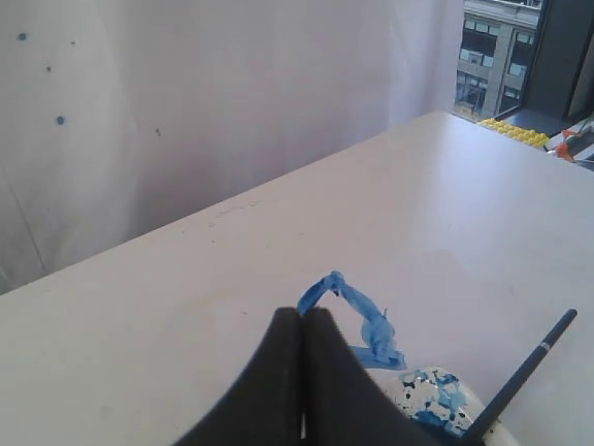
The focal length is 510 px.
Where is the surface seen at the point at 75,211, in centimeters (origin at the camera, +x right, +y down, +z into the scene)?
(-28.5, -1.5, 65.7)

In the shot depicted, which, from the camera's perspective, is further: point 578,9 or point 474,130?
point 578,9

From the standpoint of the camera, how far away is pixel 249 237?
26.08 inches

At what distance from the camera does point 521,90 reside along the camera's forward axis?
8.422ft

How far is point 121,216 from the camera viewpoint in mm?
702

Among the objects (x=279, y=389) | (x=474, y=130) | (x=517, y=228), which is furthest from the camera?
(x=474, y=130)

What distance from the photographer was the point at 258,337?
526 mm

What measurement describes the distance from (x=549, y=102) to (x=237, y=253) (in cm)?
228.0

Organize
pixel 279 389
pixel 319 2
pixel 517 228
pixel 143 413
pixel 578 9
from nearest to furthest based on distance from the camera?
pixel 279 389 < pixel 143 413 < pixel 517 228 < pixel 319 2 < pixel 578 9

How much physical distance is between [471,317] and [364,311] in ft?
0.363

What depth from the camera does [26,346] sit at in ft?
1.766

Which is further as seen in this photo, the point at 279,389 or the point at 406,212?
the point at 406,212

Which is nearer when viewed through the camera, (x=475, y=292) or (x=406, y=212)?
(x=475, y=292)

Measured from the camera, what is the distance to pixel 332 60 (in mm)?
829

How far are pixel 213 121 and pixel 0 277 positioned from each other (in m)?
0.340

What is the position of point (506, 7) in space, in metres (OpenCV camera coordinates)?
(1.038, -1.064, 2.510)

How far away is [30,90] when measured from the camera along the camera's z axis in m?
0.562

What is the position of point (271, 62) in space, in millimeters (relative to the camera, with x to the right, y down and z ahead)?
(-38, -240, 754)

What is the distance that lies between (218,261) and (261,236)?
0.226 feet

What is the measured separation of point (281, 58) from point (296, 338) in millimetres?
717

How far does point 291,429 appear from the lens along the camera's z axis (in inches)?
2.83

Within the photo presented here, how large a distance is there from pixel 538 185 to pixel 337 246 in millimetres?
334

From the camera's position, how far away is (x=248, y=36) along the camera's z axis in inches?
27.92
